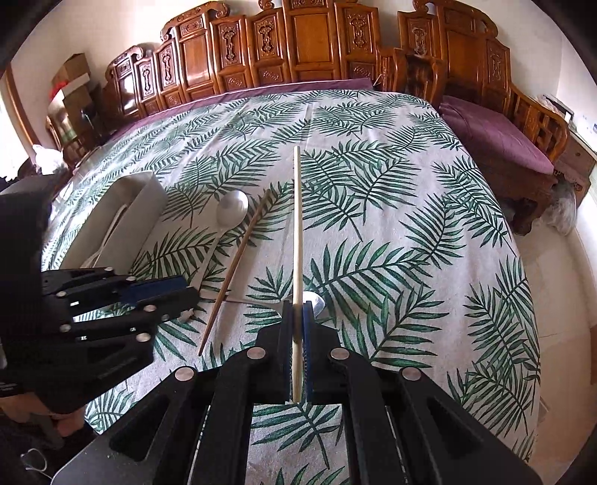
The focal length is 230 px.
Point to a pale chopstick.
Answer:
[296,224]

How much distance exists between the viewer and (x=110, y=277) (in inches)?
5.47

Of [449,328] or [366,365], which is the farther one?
[449,328]

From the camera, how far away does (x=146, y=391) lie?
15.6cm

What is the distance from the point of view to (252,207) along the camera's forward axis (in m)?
0.27

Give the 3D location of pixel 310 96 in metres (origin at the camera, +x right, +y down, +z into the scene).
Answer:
(0.036, -0.407, 0.500)

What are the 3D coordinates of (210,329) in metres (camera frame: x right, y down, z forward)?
(-0.079, 0.071, 0.192)

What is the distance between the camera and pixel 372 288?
0.644 feet

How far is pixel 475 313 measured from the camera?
163mm

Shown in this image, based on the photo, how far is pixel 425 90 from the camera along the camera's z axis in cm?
57.2

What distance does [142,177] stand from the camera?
0.949ft

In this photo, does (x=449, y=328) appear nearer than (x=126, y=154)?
Yes

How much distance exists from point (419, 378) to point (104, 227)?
0.44m

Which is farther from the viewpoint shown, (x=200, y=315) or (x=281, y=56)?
(x=281, y=56)

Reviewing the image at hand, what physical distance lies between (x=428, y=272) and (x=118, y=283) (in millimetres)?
269

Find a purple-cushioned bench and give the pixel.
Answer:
(500, 138)

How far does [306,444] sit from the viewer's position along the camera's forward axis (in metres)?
0.13

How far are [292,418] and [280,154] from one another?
341mm

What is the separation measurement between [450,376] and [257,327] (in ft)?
0.57
